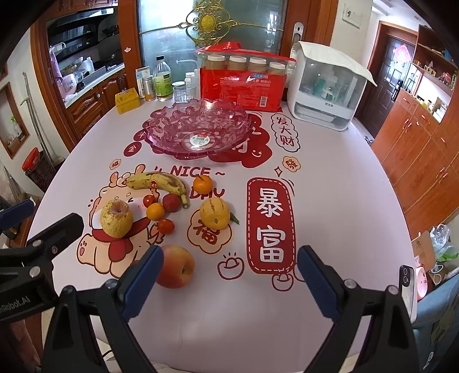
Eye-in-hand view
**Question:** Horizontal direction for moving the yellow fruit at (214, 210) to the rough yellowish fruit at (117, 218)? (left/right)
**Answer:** left

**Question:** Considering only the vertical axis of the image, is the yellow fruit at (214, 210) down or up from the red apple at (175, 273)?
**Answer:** up

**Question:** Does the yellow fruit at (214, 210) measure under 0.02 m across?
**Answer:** no

